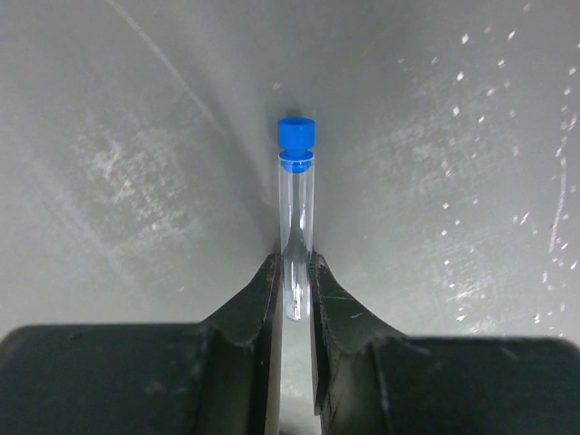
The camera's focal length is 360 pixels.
[request] how about pixel (220, 416), is it farther than 8 cm from the camera
True or false?
[reply] False.
[request] I need the actual distance from pixel (468, 72) to pixel (220, 416), not the on-screen one.
[reply] Around 13.0 cm.
[request] distance from camera to pixel (548, 144)?
[reply] Around 13.7 cm.
[request] Does pixel (322, 132) lie beyond 20 cm of the camera? True or false?
[reply] False.
[request] Where along the depth axis is pixel (510, 252), counting from the camera?
[reply] Around 15.9 cm.
[request] Which is farther out, pixel (169, 263) or pixel (468, 72)?
[reply] Pixel (169, 263).
